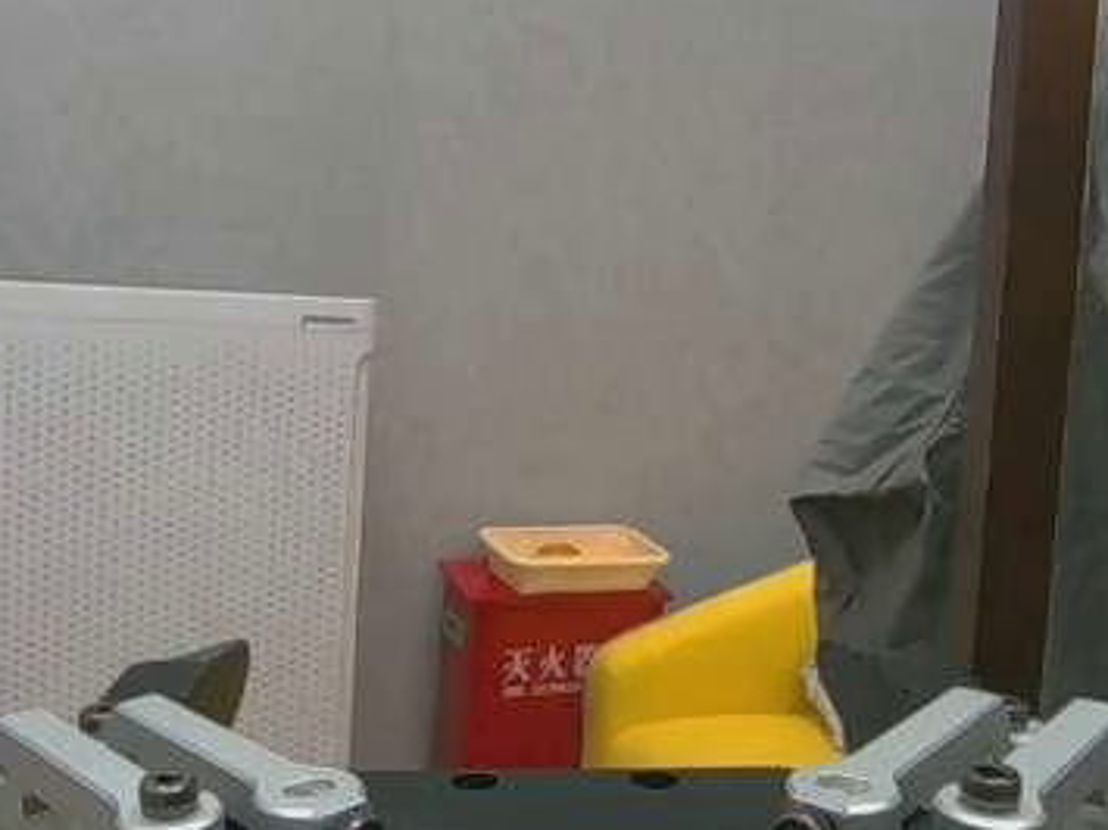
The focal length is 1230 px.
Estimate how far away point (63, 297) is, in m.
1.540
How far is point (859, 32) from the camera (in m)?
2.275
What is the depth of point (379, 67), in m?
2.025
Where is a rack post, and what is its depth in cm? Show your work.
Location: (1006, 450)
Edge pixels: (986, 150), (1086, 158)
Apparent span = √((1086 - 986)² + (158 - 150)²) = 100 px
Real span ≈ 4.6 cm
Depth = focal length · real span / apparent span = 1230 · 4.6 / 100 = 56.6 cm
